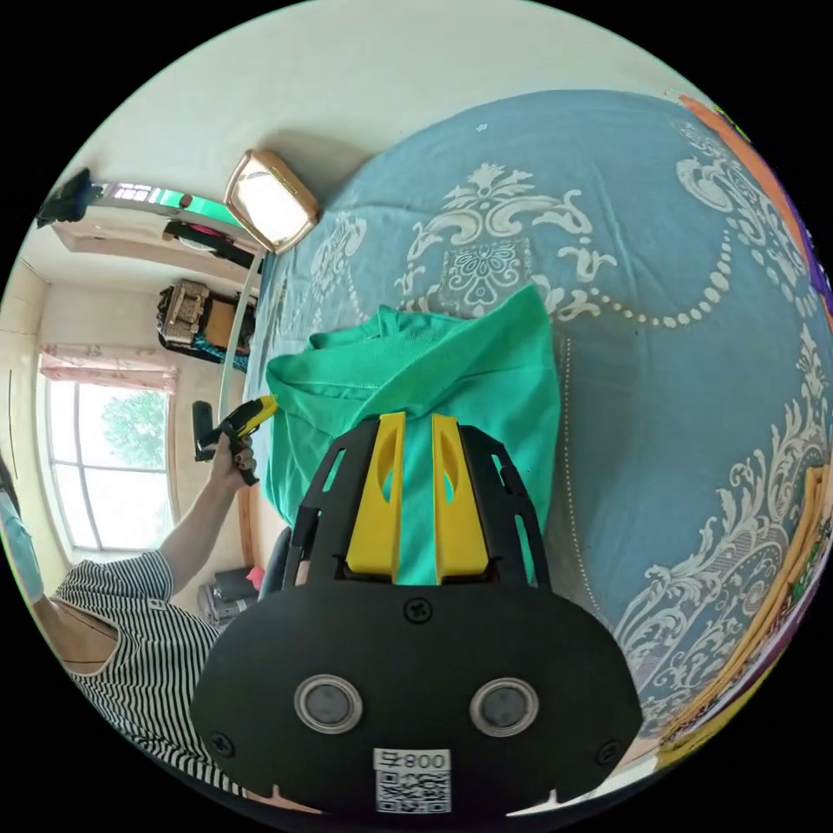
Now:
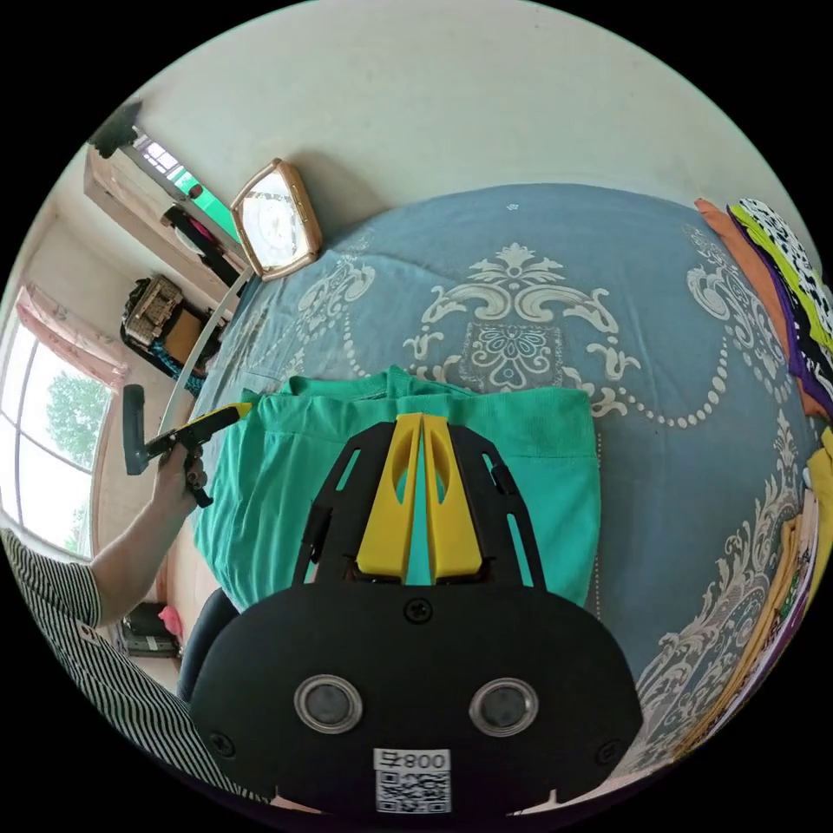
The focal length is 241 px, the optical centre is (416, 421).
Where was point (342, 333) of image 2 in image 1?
[347, 286]
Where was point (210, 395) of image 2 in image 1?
[255, 368]
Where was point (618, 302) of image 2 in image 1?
[591, 200]
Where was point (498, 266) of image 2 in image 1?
[469, 190]
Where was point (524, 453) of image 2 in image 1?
[486, 363]
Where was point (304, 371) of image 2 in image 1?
[323, 328]
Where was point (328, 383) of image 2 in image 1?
[343, 333]
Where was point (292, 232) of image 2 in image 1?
[288, 206]
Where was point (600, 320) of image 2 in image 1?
[572, 222]
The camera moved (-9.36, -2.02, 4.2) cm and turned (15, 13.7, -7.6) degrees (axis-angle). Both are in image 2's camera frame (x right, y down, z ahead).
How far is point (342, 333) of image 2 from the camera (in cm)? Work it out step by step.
Match in image 1: (347, 286)
Lens distortion: too large to triangulate
Depth by eye ≈ 48.5 cm
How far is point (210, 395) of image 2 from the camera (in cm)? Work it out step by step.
Match in image 1: (255, 368)
Lens distortion: too large to triangulate
Depth by eye ≈ 73.9 cm
